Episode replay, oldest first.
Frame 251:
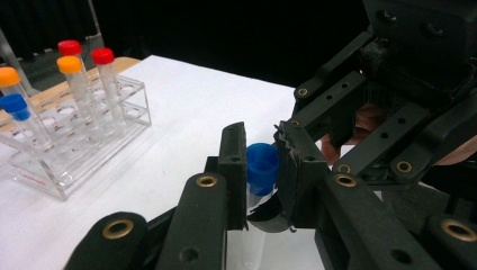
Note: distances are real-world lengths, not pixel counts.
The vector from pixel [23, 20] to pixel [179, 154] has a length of 2270 mm.
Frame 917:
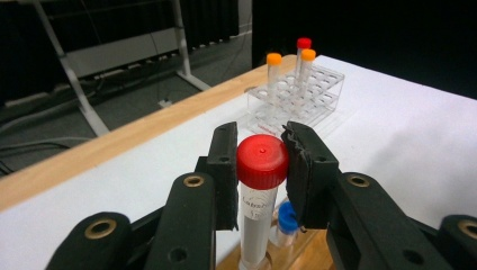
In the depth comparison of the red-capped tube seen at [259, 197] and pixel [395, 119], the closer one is the red-capped tube seen at [259, 197].
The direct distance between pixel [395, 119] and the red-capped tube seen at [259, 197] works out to 434 mm.
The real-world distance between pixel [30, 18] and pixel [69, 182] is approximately 1850 mm.
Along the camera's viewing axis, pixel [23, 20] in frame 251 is 1793 mm out.
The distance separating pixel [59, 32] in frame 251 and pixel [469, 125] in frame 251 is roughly 2654 mm.
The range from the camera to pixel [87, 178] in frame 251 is 288 mm.
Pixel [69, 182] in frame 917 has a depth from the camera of 333 mm.
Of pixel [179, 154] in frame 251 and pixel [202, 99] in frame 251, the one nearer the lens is pixel [179, 154] in frame 251.
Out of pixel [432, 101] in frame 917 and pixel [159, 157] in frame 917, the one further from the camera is pixel [432, 101] in frame 917.
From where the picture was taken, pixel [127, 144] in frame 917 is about 424 mm away.
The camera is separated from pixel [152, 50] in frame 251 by 1398 mm.
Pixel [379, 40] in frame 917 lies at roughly 962 mm from the camera.
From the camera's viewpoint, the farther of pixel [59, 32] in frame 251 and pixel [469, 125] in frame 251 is pixel [59, 32] in frame 251.
